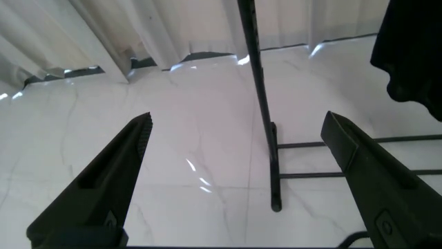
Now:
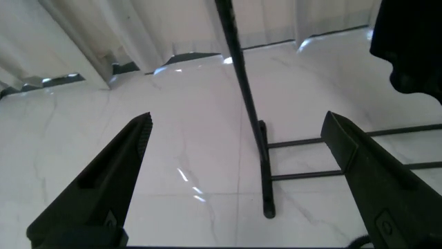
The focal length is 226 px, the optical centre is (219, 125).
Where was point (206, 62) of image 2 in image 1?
[221, 61]
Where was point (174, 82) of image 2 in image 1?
[190, 80]
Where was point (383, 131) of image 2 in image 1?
[386, 139]
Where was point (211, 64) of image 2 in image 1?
[225, 64]
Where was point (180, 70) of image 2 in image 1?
[195, 67]
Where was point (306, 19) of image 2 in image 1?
[319, 25]
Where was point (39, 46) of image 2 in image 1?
[63, 40]
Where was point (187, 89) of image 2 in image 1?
[202, 87]
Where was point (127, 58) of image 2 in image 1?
[145, 53]
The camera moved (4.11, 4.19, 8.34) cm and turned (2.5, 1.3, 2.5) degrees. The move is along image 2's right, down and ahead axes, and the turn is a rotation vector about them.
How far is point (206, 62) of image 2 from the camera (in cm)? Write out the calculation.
In image 1: (221, 61)
Lens distortion: small
Corrected for the turn = (221, 61) rotated by (-2.5, -1.3, -2.5) degrees = (213, 72)
Shift in y = 72 - 62 = 10 px
Pixels from centre = 72 - 125 = -53 px
Depth = (focal length * move down - pixels from centre * move ahead) / shift = (226 * 4.19 - (-53) * 8.34) / 10 = (946.94 - (-442.02)) / 10 = 1388.96 / 10 = 138.9 cm
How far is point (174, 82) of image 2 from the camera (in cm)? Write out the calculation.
In image 1: (190, 80)
Lens distortion: small
Corrected for the turn = (190, 80) rotated by (-2.5, -1.3, -2.5) degrees = (183, 91)
Shift in x = 183 - 174 = 9 px, too small to triangulate
Estimated depth ≈ 137.2 cm
